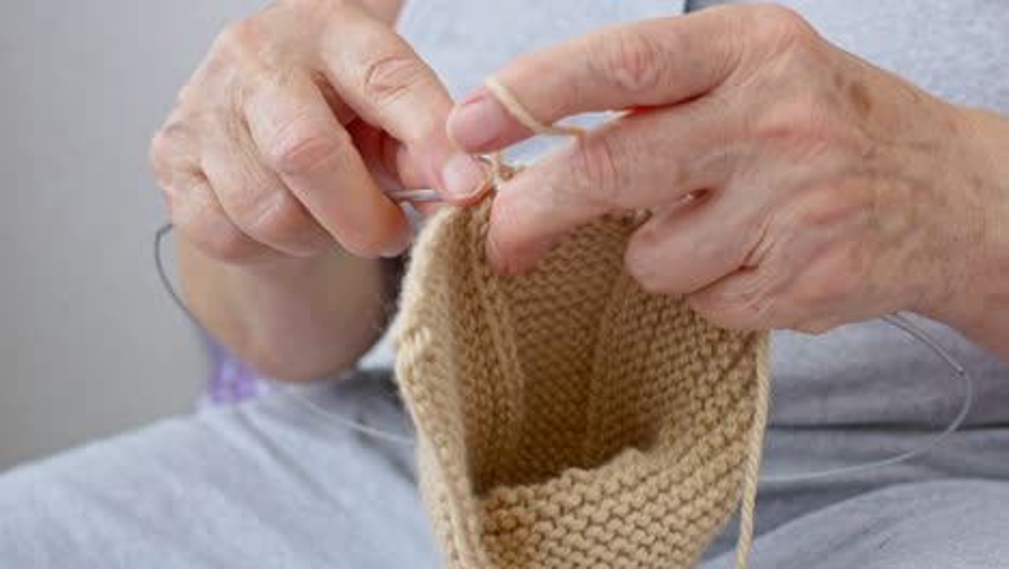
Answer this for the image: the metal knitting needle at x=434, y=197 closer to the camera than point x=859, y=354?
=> yes
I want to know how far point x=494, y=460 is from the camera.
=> approx. 58.1 cm
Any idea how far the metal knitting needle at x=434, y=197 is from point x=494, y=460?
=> approx. 9.0 cm
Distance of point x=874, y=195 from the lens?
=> approx. 51.6 cm
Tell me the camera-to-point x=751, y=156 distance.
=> approx. 49.3 cm
